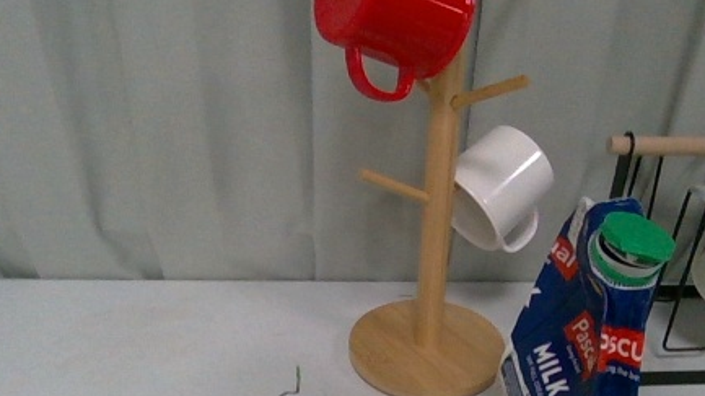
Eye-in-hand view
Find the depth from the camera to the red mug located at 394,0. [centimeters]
About 34.6 cm from the camera.
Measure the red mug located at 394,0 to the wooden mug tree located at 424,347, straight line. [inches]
Looks like 10.6 in.
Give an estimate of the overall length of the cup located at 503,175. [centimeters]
9.3 cm end to end.
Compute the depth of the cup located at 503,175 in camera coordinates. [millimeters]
Its depth is about 460 mm.
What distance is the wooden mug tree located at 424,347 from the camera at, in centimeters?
It's roughly 52.3 cm from the lens.
